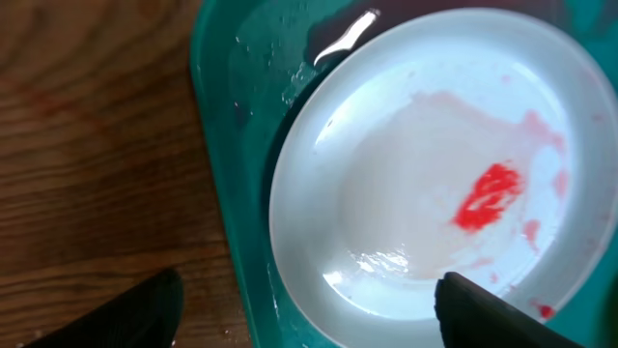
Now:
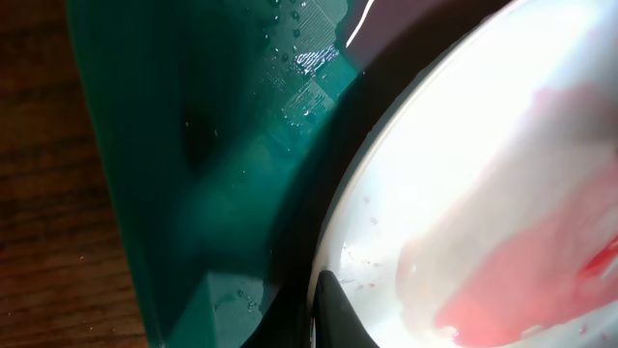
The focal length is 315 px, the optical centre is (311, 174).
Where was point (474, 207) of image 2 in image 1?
[410, 145]
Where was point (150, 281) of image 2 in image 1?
[222, 204]
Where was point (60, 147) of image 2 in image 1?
[179, 129]
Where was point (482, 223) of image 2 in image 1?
[419, 156]
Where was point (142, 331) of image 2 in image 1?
[219, 238]
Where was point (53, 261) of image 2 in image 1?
[174, 193]
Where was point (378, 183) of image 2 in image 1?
[342, 133]
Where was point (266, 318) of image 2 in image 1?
on the gripper
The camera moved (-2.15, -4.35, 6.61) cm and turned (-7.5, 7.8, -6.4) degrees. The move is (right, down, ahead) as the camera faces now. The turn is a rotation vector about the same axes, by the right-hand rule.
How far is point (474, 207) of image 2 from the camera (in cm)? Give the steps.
In image 1: (410, 145)
Lens distortion: small
Without the rotation = (410, 145) rotated by (7.5, -7.8, 6.4) degrees = (371, 113)
Parallax in x = 371 - 474 = -103 px
Pixels from centre = 371 - 311 = 60 px
Depth = (focal length * move right - pixels from centre * move ahead) / parallax = (315 * (-2.15) - 60 * 6.61) / (-103) = (-677.25 - 396.6) / (-103) = -1073.85 / (-103) = 10.4 cm
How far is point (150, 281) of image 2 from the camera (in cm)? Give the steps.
In image 1: (222, 204)
Lens distortion: small
Without the rotation = (222, 204) rotated by (7.5, -7.8, 6.4) degrees = (173, 150)
Parallax in y = 150 - 281 = -131 px
Pixels from centre = 150 - 174 = -24 px
Depth = (focal length * move down - pixels from centre * move ahead) / parallax = (315 * (-4.35) - (-24) * 6.61) / (-131) = (-1370.25 - (-158.64)) / (-131) = -1211.61 / (-131) = 9.2 cm
